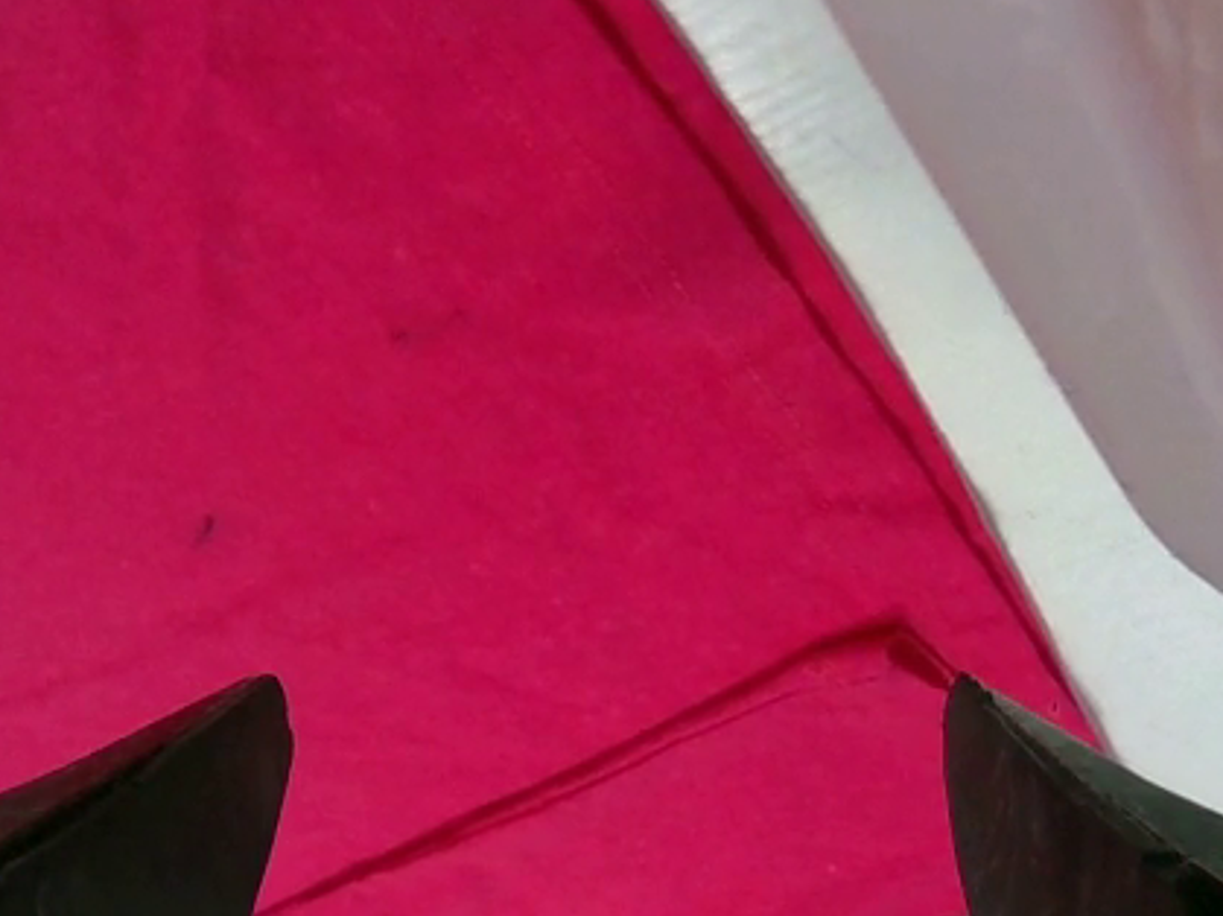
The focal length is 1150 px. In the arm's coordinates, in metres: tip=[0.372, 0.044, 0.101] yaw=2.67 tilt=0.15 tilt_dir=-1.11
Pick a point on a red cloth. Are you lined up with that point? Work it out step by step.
Red cloth: at (307, 296)
Going straight down, the gripper lands at: (684, 329)
Gap right in the image ~ -0.071 m
Gap up in the image ~ 0.003 m
Image right, in the arm's axes = (cos(yaw), sin(yaw)) = (cos(2.67), sin(2.67)) = (-0.891, 0.454)
Image up, in the arm's axes = (-sin(yaw), cos(yaw)) = (-0.454, -0.891)
Move = gap right * image right + gap up * image up = -0.071 * (-0.891, 0.454) + 0.003 * (-0.454, -0.891) = (0.062, -0.035) m
Goal = tip + move = (0.372, 0.044) + (0.062, -0.035) = (0.434, 0.009) m
Distance to move = sqrt(0.062**2 + (-0.035)**2) = 0.071 m
Lined up (within 0.02 m)? 0.071 >= 0.02, so no
